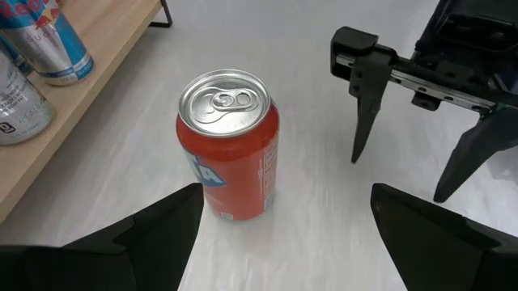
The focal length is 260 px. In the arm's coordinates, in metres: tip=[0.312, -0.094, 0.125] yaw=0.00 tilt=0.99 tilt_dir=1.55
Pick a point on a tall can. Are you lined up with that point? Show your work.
Tall can: at (27, 111)
Where the gripper would land if it went straight down: (270, 267)
Offset right in the image ≈ -0.205 m
Offset up in the image ≈ 0.104 m
Image right, in the arm's axes = (cos(yaw), sin(yaw)) = (cos(0.00), sin(0.00)) = (1.000, 0.000)
Image up, in the arm's axes = (-sin(yaw), cos(yaw)) = (0.000, 1.000)
Move = offset right × image right + offset up × image up = -0.205 × (1.000, 0.000) + 0.104 × (0.000, 1.000) = (-0.205, 0.104) m
New position = tip + move = (0.312, -0.094) + (-0.205, 0.104) = (0.107, 0.010) m
Length of the move = √((-0.205)² + 0.104²) = 0.230 m
Lined up (within 0.02 m)? 0.230 ≥ 0.02, so no
